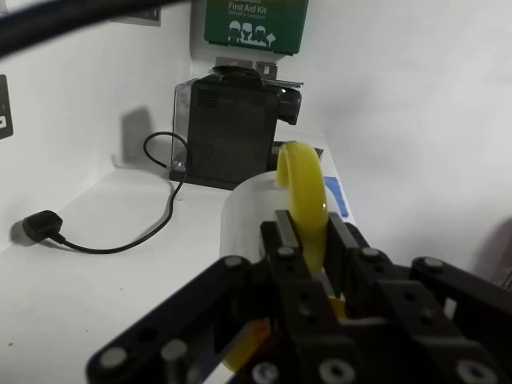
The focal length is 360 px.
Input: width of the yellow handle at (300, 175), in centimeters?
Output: It measures about 1.6cm.
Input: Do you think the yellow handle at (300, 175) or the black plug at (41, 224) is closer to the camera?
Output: The yellow handle is closer to the camera.
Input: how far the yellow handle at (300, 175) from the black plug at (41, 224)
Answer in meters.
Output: 0.509m or so.
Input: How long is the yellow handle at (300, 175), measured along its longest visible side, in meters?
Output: About 0.062m, I think.
